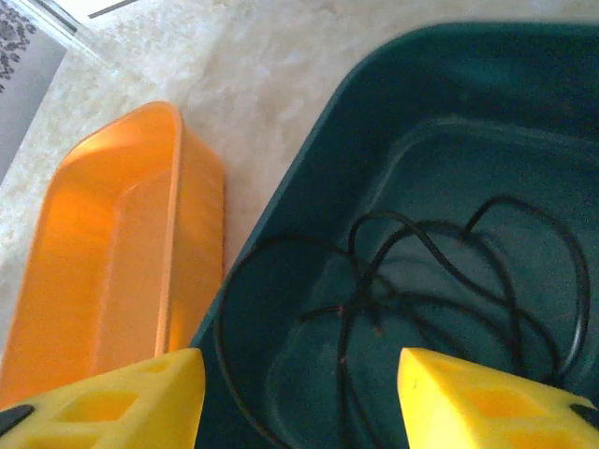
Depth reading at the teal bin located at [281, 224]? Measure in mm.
193mm
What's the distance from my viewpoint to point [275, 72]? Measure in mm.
325mm
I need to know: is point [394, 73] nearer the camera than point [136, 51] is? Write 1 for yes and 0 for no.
1
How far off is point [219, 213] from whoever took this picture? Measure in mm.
275mm
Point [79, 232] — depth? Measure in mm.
326mm
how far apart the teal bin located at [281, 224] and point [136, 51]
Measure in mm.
420mm
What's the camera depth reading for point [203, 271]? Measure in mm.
241mm
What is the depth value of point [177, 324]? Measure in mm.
206mm
